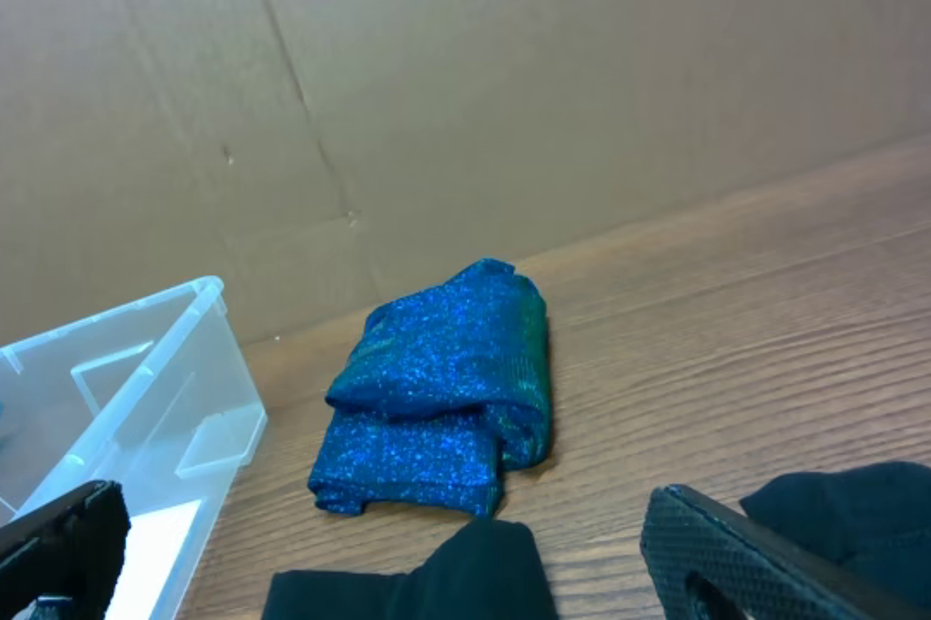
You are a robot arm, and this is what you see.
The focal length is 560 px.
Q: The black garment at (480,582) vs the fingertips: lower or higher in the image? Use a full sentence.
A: In the image, the black garment at (480,582) appears lower than the fingertips.
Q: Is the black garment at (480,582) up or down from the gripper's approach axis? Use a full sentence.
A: In the end effector's frame, pointing straight at the black garment at (480,582) requires the gripper to move down.
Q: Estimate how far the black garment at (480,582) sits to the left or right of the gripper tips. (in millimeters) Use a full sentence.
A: Seen from the wrist camera, the black garment at (480,582) is offset from the fingertips by 46 mm right.
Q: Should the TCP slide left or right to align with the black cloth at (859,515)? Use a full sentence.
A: From the hand's current position, the black cloth at (859,515) is to the right.
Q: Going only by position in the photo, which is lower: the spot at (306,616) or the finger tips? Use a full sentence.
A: In the photo, the spot at (306,616) appears lower than the finger tips.
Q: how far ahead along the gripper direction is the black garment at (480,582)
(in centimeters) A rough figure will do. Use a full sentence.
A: In the pointing direction, the distance still to close between the jaws and the black garment at (480,582) is 12 cm.
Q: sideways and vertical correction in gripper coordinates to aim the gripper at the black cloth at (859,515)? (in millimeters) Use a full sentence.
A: To center the black cloth at (859,515) on the tool axis, the gripper moves 207 mm right and 112 mm down.
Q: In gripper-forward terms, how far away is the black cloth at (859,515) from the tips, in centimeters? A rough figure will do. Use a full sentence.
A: Measured along the approach axis, the fingertips are short of the black cloth at (859,515) by 11 cm.
